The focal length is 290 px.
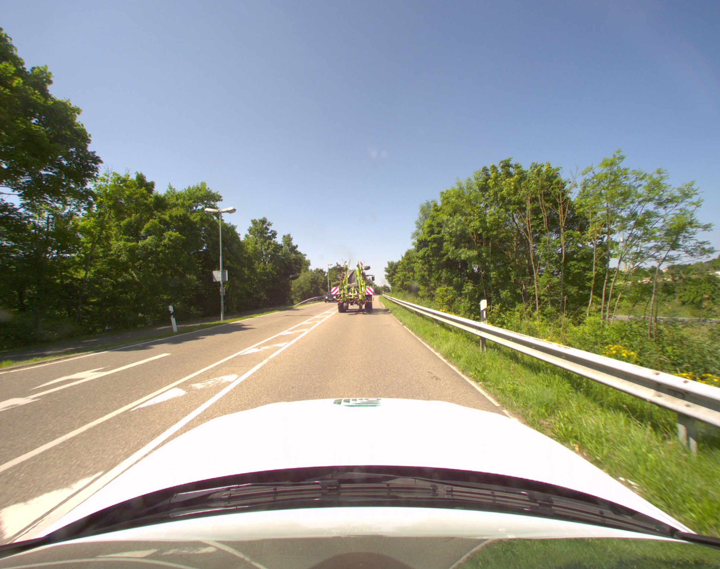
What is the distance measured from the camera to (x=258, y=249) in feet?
112

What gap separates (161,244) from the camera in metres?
17.0

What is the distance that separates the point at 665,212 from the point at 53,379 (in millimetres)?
16892

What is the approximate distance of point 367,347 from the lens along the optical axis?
24.7 ft

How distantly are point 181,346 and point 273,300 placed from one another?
30.5 meters

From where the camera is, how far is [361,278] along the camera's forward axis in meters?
17.9

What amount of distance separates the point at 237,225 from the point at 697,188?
25.4 m

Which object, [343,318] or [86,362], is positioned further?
[343,318]

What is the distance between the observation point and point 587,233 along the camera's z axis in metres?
13.8

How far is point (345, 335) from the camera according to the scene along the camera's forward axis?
9.55 m

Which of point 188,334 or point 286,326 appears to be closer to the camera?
point 188,334

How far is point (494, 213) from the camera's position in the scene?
1487 cm

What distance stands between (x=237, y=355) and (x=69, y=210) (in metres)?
13.9

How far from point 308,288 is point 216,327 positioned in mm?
42908

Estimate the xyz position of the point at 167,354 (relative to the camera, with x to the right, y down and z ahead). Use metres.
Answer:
(-4.64, 1.68, 6.96)

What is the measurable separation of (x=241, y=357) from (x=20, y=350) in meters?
10.3

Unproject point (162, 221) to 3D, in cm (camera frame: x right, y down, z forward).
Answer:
(-1204, -378, 1762)

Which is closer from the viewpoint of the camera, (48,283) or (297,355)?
(297,355)

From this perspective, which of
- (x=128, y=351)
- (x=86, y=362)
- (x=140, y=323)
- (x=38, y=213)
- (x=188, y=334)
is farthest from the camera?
(x=140, y=323)

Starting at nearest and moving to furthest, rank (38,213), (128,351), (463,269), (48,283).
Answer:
(128,351) < (38,213) < (48,283) < (463,269)

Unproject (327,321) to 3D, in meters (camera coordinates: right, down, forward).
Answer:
(-1.58, 1.76, 13.97)

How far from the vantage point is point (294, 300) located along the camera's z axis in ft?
155

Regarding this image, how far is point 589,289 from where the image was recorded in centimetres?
1495
